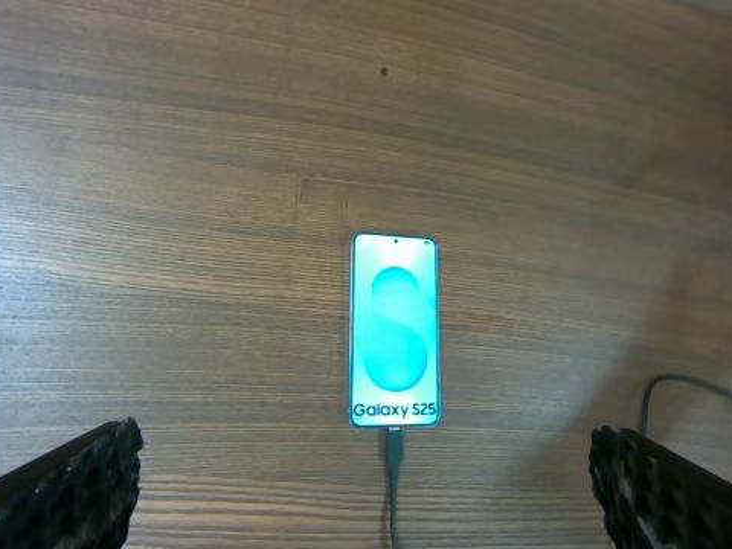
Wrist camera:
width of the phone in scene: 7.0 cm
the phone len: 14.4 cm
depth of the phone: 37.8 cm
